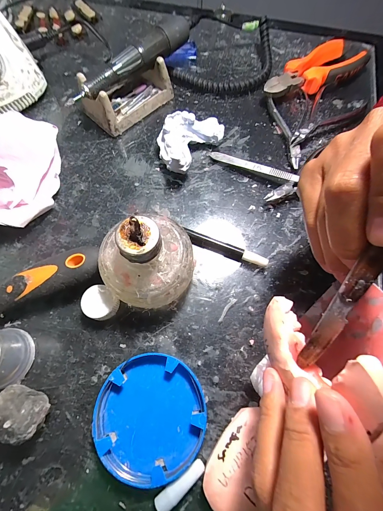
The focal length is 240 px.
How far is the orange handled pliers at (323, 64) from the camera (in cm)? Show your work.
Edges: (273, 97), (366, 49)
Actual size across the view ≈ 13.6 cm
Apparent size = sqrt((366 - 273)^2 + (97 - 49)^2) = 105 px
Distance = focal length * actual size / apparent size = 240 * 13.6 / 105 = 31.1 cm
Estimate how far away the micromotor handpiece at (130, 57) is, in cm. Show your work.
Edges: (70, 105), (185, 18)
Actual size across the view ≈ 15.7 cm
Apparent size = sqrt((185 - 70)^2 + (105 - 18)^2) = 144 px
Distance = focal length * actual size / apparent size = 240 * 15.7 / 144 = 26.2 cm
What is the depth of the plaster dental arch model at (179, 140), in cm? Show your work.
Edges: (164, 164), (215, 117)
Actual size across the view ≈ 7.5 cm
Apparent size = sqrt((215 - 164)^2 + (164 - 117)^2) = 69 px
Distance = focal length * actual size / apparent size = 240 * 7.5 / 69 = 26.1 cm
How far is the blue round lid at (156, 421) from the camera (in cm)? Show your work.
Edges: (149, 352), (149, 489)
Actual size across the view ≈ 10.2 cm
Apparent size = 489 - 352 = 137 px
Distance = focal length * actual size / apparent size = 240 * 10.2 / 137 = 17.9 cm
